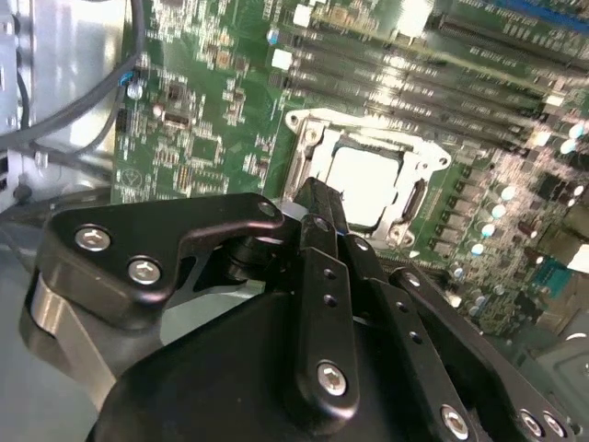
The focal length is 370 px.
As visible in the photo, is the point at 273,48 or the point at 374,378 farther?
the point at 273,48

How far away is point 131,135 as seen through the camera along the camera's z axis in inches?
8.29

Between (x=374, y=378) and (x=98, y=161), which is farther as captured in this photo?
(x=98, y=161)

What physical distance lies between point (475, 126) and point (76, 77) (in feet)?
0.770

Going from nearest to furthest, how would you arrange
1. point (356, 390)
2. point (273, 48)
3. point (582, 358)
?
point (356, 390) → point (273, 48) → point (582, 358)

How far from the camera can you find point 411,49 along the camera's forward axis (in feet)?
0.639

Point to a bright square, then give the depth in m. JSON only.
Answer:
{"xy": [366, 185], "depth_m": 0.219}

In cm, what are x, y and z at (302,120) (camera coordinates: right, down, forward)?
(0.5, -5.7, 20.9)

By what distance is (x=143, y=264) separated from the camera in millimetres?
71

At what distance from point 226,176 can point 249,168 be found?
0.015m

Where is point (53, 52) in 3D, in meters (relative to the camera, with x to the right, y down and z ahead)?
(-0.135, -0.094, 0.204)

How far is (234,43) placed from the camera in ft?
0.631

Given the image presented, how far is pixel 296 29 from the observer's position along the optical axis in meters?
0.179

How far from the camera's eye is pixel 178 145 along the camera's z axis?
0.213 m

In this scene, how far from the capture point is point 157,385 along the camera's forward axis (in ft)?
0.184

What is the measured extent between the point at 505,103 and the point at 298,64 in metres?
0.121

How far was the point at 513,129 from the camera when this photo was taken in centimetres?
21.2

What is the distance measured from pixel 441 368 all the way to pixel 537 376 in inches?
8.05
